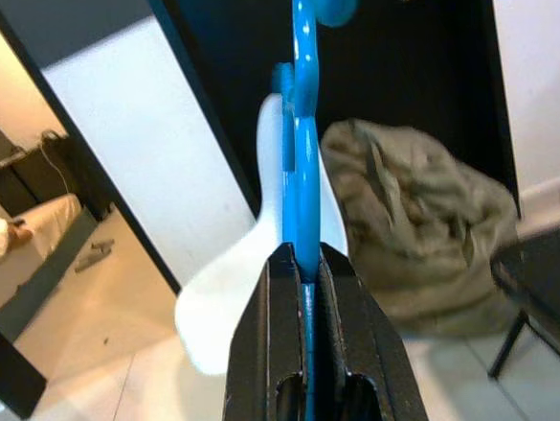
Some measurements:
> Let me know the depth of pixel (401, 158). In mm, please.
Estimated at 1000mm.
> Let me know the depth of pixel (92, 131). In mm, please.
Estimated at 1048mm.
> Let me know the depth of pixel (207, 114). In mm, please.
Estimated at 1056mm.
> Let me know the depth of pixel (507, 413). In mm, please.
Estimated at 851mm.
> Let me know the depth of pixel (255, 299). In mm, please.
Estimated at 82mm.
> Let me know the depth of pixel (407, 396). In mm, please.
Estimated at 64mm.
